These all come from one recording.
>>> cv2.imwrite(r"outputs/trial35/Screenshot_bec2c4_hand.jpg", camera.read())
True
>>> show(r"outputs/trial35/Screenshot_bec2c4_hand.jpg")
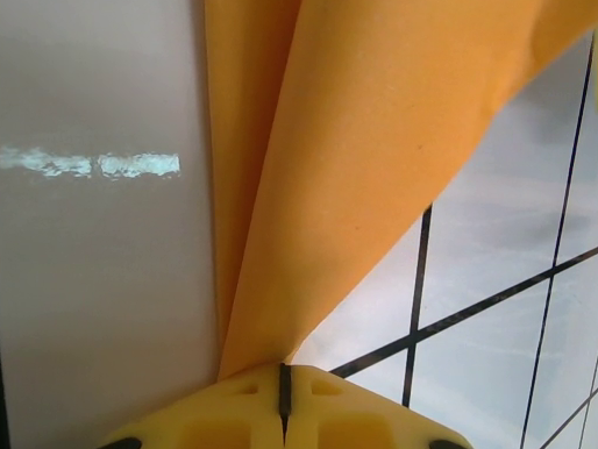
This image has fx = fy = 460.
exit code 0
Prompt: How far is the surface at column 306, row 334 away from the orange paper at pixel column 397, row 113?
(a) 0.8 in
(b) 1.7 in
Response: (b) 1.7 in

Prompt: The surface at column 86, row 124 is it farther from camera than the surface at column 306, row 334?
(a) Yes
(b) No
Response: (b) No

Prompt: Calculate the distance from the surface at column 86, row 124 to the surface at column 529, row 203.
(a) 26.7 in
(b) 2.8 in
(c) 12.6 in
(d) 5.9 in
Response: (d) 5.9 in

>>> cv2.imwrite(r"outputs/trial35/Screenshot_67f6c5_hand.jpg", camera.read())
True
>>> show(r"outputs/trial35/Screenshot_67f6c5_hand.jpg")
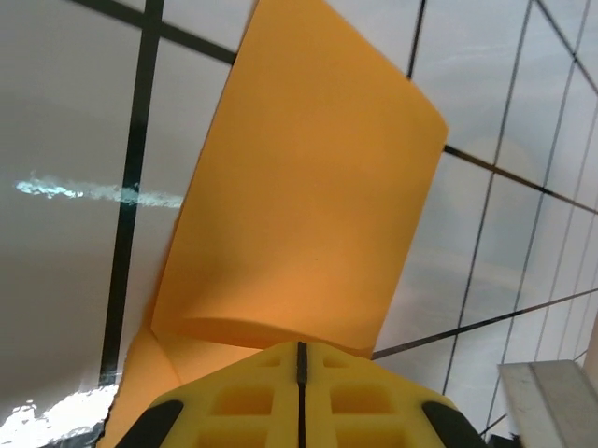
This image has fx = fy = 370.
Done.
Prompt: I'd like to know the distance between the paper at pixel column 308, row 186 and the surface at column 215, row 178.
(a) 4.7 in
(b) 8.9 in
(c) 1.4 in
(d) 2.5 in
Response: (c) 1.4 in

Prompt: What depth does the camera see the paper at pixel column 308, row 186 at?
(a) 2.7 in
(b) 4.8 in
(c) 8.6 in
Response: (b) 4.8 in

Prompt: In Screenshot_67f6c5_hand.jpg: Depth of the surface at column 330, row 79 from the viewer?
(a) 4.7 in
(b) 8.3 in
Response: (a) 4.7 in

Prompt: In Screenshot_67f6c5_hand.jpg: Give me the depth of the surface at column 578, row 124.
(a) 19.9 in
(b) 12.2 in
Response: (b) 12.2 in

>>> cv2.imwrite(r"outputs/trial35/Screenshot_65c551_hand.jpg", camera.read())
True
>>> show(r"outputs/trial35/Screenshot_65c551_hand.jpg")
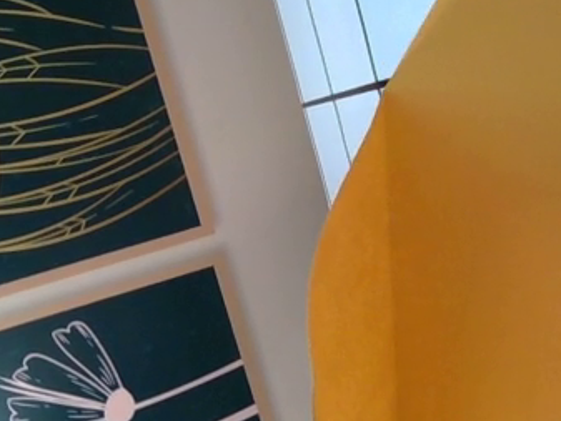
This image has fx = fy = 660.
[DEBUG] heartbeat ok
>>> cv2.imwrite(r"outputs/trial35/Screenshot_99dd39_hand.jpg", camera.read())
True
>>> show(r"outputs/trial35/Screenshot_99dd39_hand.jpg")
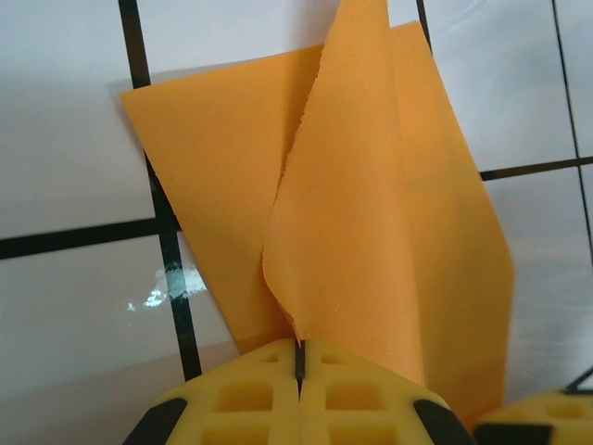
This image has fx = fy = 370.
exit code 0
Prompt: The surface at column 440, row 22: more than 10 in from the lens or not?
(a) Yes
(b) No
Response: (b) No

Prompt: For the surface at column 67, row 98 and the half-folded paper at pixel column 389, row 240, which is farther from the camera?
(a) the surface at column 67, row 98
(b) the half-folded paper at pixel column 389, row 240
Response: (b) the half-folded paper at pixel column 389, row 240

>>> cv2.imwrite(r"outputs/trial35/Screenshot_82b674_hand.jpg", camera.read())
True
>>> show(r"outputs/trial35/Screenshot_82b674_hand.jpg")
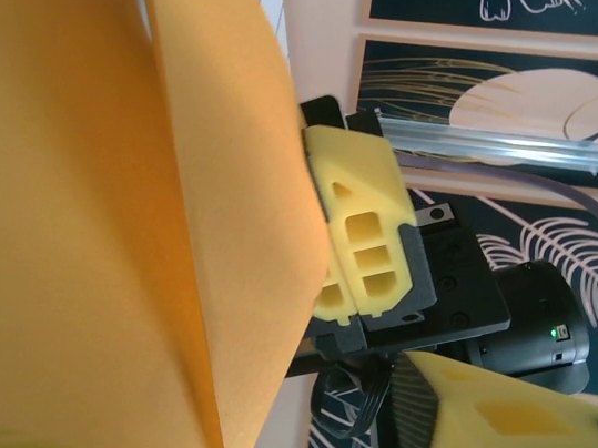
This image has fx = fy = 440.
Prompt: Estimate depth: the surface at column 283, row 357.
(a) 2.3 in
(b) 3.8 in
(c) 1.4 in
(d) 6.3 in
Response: (b) 3.8 in

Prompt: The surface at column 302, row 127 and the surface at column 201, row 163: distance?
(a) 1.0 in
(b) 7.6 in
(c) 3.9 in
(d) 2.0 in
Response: (d) 2.0 in

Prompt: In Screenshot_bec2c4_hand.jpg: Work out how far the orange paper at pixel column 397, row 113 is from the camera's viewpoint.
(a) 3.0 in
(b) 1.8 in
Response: (a) 3.0 in

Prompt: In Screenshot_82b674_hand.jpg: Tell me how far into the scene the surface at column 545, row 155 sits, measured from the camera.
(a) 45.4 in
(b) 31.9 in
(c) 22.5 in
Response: (b) 31.9 in

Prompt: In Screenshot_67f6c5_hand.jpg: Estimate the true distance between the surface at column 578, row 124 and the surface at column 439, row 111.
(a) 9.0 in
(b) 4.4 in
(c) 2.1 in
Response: (a) 9.0 in

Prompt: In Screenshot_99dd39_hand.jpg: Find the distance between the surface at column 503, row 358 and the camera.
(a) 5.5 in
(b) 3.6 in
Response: (a) 5.5 in

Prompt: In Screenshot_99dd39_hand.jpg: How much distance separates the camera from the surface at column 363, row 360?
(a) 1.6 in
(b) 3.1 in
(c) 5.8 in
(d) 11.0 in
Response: (b) 3.1 in

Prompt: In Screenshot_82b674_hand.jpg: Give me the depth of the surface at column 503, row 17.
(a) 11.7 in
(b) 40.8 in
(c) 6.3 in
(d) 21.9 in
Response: (d) 21.9 in

